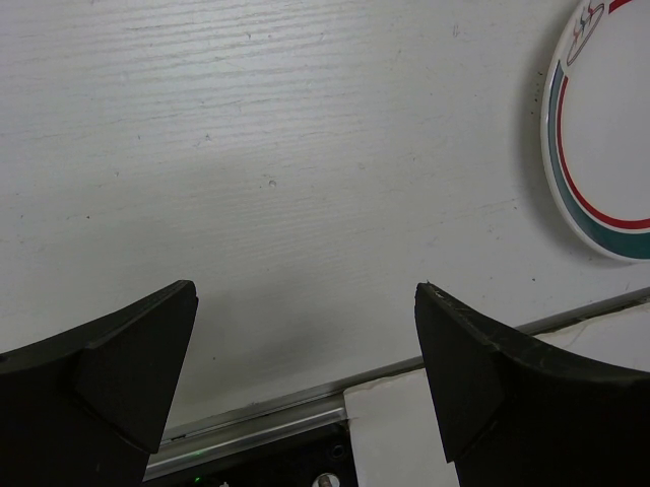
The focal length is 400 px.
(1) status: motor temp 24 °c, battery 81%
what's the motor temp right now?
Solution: the motor temp is 24 °c.
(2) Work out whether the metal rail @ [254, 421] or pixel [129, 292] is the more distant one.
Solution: the metal rail @ [254, 421]
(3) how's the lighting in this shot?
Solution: it's fairly dim and greyish, with a soft shine on the upper part of the table.
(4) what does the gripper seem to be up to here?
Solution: it's hard to say, since the gripper is just open over a mostly bare surface and isn't holding anything.
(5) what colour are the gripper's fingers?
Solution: black
